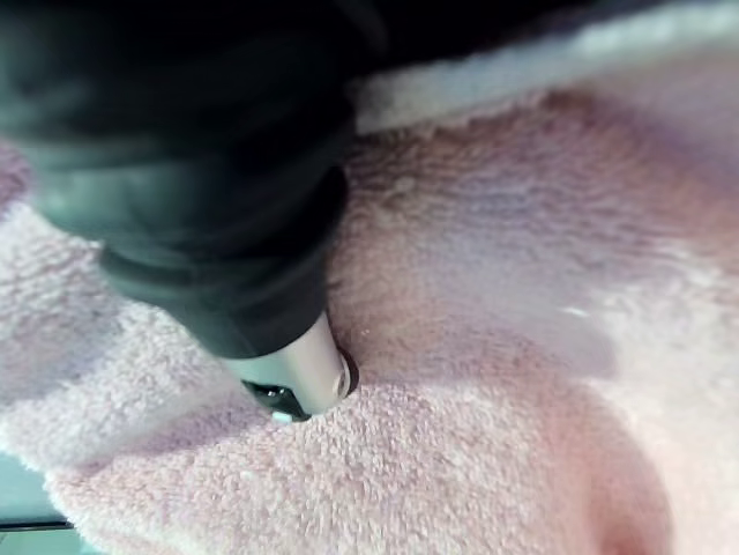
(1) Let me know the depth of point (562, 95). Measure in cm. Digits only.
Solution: 8.9
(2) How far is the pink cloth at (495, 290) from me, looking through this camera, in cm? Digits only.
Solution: 10.9
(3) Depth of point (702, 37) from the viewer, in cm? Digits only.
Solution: 6.9
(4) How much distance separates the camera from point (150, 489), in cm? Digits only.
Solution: 10.9
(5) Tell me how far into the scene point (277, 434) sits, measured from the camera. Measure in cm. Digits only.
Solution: 10.6
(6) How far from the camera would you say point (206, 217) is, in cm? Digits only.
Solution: 5.5
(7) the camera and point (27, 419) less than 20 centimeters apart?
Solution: yes
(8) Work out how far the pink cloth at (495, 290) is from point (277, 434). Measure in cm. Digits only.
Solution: 8.1
